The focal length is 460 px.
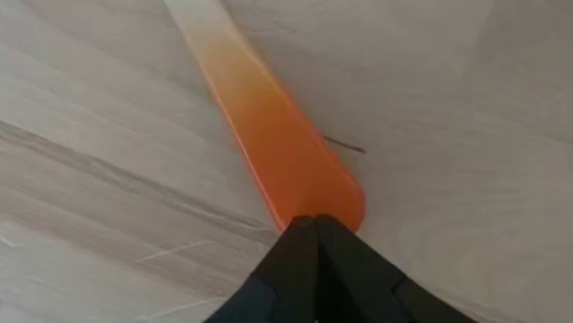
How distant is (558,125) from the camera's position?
106 mm

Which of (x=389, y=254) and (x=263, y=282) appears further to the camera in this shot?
(x=389, y=254)

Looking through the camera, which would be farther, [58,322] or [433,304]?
[58,322]

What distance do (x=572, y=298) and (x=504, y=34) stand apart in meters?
0.068

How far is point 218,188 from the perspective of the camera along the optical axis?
0.353 ft

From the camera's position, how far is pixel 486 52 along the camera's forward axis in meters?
0.102

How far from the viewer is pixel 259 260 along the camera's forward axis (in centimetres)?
11.1

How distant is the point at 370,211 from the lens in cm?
10.9

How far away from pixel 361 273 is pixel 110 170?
6.5 cm

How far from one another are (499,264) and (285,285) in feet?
0.230

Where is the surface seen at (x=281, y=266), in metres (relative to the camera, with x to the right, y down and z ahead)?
(-0.001, 0.017, 0.073)

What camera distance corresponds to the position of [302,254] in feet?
0.254

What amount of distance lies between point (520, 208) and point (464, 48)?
0.041 metres

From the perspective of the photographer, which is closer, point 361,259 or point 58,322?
point 361,259

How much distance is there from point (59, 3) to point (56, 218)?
1.99 inches

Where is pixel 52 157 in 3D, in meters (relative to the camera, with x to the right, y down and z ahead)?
(-0.056, -0.001, 0.105)

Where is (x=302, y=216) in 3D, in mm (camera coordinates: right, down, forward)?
(3, 12, 97)

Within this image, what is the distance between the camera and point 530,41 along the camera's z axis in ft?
0.334

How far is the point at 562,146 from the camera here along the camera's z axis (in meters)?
0.107

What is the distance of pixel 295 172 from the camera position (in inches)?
4.03

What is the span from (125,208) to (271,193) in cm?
3.6
